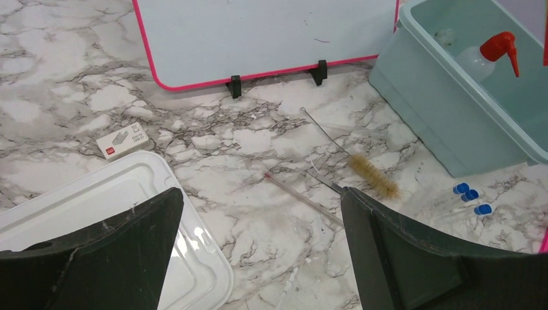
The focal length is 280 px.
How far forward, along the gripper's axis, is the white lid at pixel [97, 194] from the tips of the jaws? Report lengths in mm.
99 mm
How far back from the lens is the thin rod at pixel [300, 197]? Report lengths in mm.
394 mm
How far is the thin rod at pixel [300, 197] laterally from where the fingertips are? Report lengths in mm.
right: 42 mm
